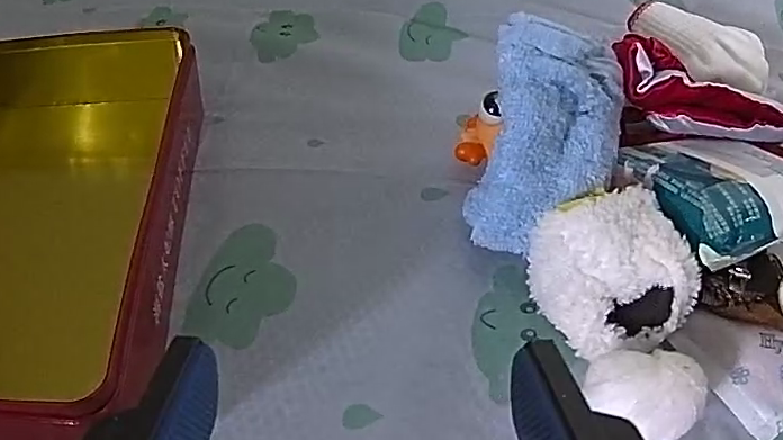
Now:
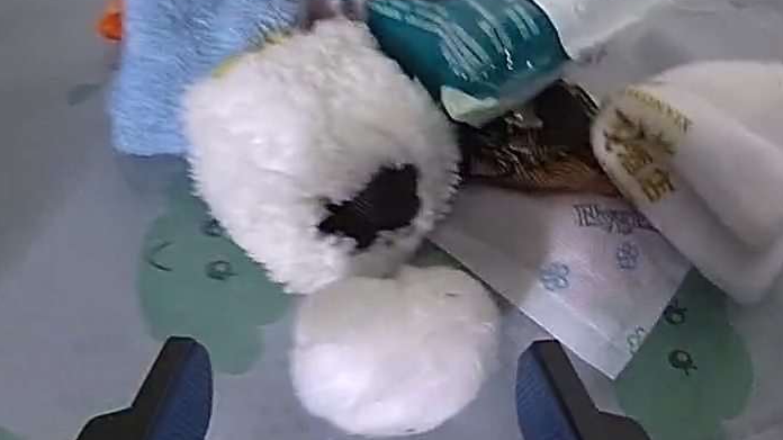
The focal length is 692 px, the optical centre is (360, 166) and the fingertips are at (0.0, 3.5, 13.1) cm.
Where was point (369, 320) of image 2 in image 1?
[636, 373]
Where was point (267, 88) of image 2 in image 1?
[596, 224]
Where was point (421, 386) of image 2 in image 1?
[662, 415]
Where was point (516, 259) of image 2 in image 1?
[717, 361]
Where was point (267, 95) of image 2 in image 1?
[596, 228]
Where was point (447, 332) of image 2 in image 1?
[682, 387]
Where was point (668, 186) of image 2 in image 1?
out of view
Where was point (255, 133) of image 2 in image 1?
[585, 251]
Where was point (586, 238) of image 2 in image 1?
[763, 355]
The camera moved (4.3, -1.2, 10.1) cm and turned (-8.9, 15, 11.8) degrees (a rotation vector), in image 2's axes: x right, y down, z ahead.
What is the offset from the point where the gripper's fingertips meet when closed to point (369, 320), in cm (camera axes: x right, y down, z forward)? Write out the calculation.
Same point in image 1: (636, 373)
Lens distortion: too large to triangulate
Estimated depth ~ 14.1 cm
Right of the camera = (x - centre x) * depth / focal length = (369 - 360) * 14.1 / 692 = 0.2 cm
Down from the camera = (y - centre y) * depth / focal length = (320 - 166) * 14.1 / 692 = 3.1 cm
From the fingertips = (right, down, depth) - fingertips = (0.2, 3.1, 14.1) - (0.0, 3.5, 13.1) = (0.2, -0.4, 1.0) cm
Would the fingertips close on that exact spot? maybe
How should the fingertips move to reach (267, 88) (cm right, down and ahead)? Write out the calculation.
Same point in image 1: (596, 224)
Lens distortion: too large to triangulate
Estimated depth ~ 16.3 cm
Right of the camera = (x - centre x) * depth / focal length = (267 - 360) * 16.3 / 692 = -2.2 cm
Down from the camera = (y - centre y) * depth / focal length = (88 - 166) * 16.3 / 692 = -1.8 cm
From the fingertips = (right, down, depth) - fingertips = (-2.2, -1.8, 16.3) - (0.0, 3.5, 13.1) = (-2.2, -5.3, 3.2) cm
Would the fingertips close on that exact spot? no
